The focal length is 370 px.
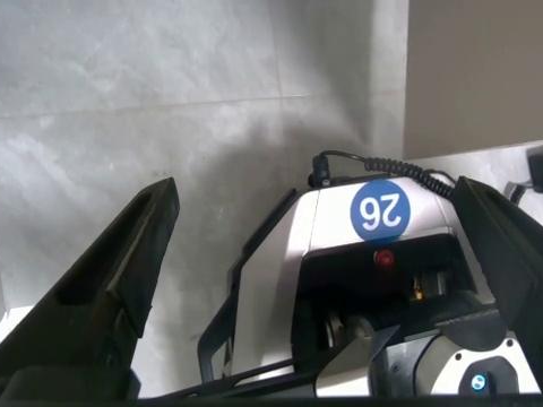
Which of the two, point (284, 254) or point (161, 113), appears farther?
point (161, 113)

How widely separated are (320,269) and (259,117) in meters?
0.360

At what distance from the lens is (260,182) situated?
0.749m

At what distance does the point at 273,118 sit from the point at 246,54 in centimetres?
13.3

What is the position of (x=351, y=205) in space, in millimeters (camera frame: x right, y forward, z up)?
(116, 528, -2)

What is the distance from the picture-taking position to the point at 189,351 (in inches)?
29.06

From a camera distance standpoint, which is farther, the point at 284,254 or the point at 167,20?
the point at 167,20

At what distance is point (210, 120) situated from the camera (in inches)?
28.53

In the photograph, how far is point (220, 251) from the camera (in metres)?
0.741

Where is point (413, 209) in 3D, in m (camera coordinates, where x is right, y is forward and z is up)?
(0.217, 0.550, -0.009)

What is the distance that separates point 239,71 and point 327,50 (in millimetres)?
190

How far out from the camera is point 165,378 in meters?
0.737

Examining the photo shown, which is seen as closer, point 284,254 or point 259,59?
point 284,254

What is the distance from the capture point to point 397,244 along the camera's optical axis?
548 mm

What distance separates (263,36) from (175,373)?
0.694 m

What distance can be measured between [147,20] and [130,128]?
0.657 ft

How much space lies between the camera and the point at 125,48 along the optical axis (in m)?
0.688

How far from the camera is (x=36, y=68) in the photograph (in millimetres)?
662

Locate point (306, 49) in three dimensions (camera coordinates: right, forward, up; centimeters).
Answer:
(7.1, 74.8, 31.5)

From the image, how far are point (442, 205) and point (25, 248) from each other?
71.4cm

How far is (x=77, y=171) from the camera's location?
26.82 inches
